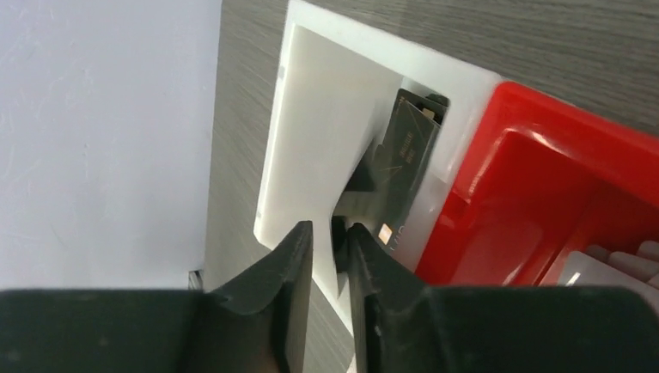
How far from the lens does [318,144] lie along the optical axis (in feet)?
0.690

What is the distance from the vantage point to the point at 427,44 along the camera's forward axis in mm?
206

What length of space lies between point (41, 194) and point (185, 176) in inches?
8.42

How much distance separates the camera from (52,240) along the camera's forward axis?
2.036 feet

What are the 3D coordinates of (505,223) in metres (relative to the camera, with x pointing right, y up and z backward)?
(0.052, -0.011, -0.108)

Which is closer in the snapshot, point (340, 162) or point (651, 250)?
point (651, 250)

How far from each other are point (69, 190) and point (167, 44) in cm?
28.1

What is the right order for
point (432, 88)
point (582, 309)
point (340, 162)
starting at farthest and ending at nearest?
point (340, 162)
point (432, 88)
point (582, 309)

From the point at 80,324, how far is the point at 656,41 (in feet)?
0.563

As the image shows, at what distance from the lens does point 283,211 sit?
0.746 ft

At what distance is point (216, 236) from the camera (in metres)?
0.602

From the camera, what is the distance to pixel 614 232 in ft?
0.426

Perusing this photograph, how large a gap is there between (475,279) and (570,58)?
0.324ft

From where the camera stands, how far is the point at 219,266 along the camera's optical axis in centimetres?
60.5

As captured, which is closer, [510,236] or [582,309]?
[582,309]

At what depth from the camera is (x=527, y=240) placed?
0.405ft

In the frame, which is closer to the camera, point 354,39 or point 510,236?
point 510,236

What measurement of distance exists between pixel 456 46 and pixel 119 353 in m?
0.198

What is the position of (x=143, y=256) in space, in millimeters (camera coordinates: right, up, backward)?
(-365, -137, -731)

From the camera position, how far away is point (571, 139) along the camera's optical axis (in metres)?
0.076

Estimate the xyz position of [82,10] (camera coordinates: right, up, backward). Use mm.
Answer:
(-325, 231, -487)

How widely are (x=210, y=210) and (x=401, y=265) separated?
571 millimetres

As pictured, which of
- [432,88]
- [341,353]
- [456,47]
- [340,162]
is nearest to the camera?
[432,88]
